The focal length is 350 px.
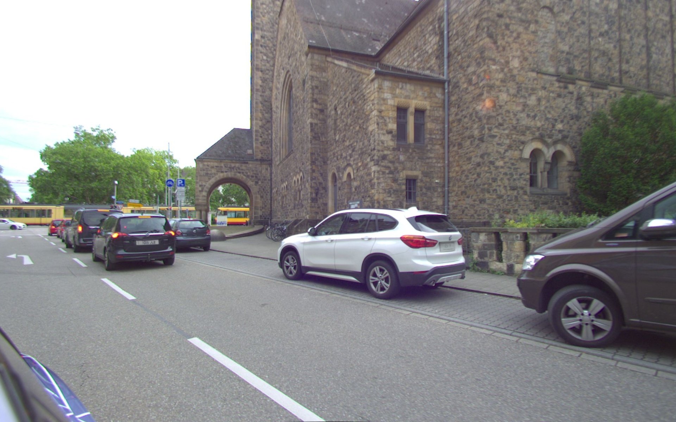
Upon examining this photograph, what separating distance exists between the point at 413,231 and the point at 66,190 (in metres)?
85.2

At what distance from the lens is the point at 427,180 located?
14141mm

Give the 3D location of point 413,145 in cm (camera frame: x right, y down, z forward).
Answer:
(321, -253, 1405)

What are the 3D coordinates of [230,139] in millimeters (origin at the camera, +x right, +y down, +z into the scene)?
(-10585, -7046, 36161)

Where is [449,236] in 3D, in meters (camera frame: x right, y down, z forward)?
(1.99, 0.44, 5.97)

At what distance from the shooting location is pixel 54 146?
75191 mm

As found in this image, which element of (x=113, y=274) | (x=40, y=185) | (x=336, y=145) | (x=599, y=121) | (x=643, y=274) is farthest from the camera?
(x=40, y=185)

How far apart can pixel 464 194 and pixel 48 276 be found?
1334 cm

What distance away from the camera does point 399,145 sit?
1391 centimetres

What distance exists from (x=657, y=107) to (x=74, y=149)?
89861mm

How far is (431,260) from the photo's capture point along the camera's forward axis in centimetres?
571

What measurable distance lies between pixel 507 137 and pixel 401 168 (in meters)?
3.86

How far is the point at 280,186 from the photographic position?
29101 mm

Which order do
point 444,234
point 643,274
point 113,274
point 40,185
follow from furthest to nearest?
point 40,185
point 113,274
point 444,234
point 643,274

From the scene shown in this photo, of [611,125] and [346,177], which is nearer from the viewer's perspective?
[611,125]

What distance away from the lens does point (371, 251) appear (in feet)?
20.5

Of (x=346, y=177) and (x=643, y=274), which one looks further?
(x=346, y=177)

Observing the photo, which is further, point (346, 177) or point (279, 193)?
point (279, 193)

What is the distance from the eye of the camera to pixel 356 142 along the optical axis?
1556 centimetres

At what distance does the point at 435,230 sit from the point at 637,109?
38.0ft

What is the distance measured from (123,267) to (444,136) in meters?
12.4

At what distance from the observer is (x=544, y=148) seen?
13056 millimetres

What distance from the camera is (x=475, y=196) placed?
504 inches
